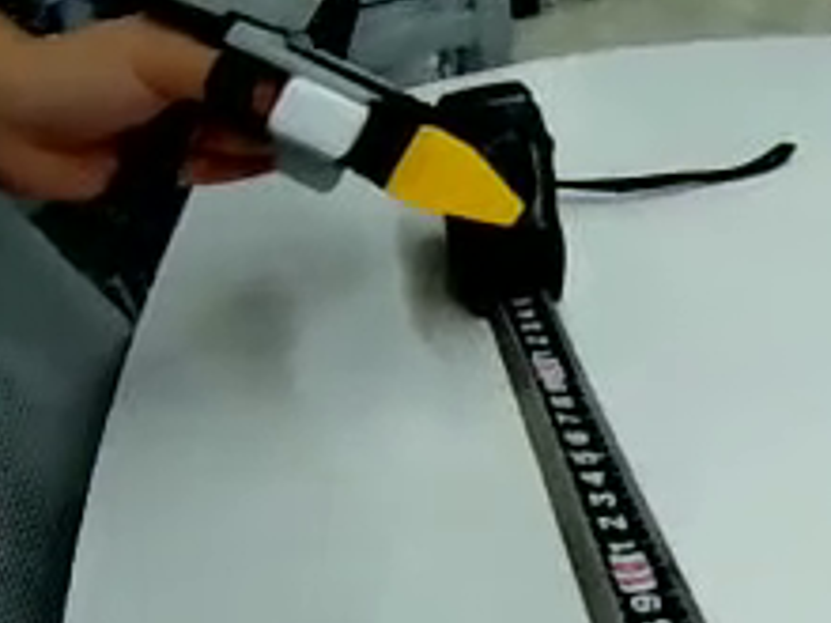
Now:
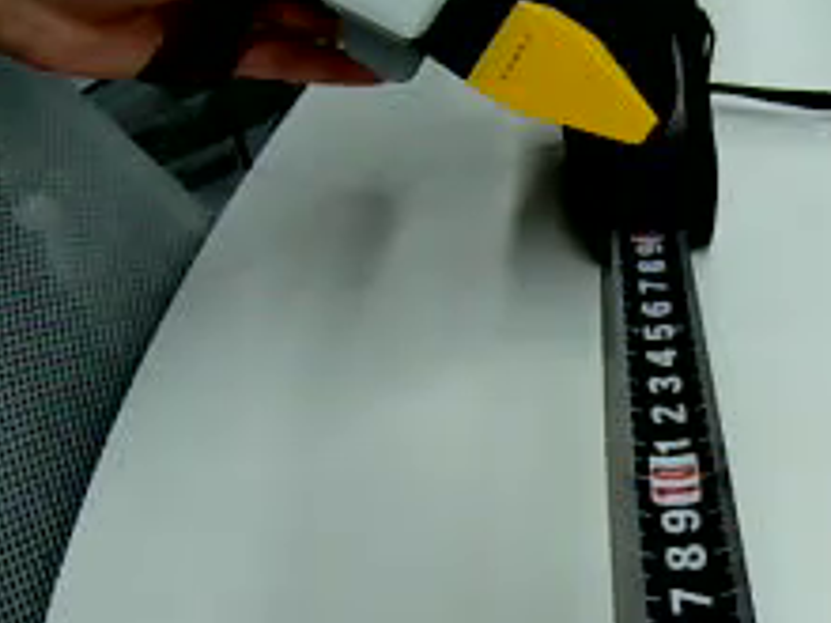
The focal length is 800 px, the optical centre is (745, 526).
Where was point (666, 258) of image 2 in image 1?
[540, 316]
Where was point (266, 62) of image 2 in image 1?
[195, 173]
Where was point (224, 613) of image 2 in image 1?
[237, 587]
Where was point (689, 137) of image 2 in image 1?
[544, 219]
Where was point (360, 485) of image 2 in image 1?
[332, 481]
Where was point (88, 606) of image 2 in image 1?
[101, 614]
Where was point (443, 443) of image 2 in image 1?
[392, 444]
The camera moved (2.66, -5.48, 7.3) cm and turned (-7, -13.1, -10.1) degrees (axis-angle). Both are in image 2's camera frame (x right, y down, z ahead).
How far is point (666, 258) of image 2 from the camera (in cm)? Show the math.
Match in image 1: (540, 316)
Lens distortion: too large to triangulate
Estimated depth ≈ 21.8 cm
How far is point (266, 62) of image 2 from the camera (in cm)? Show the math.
Match in image 1: (195, 173)
Lens distortion: too large to triangulate
Estimated depth ≈ 20.1 cm
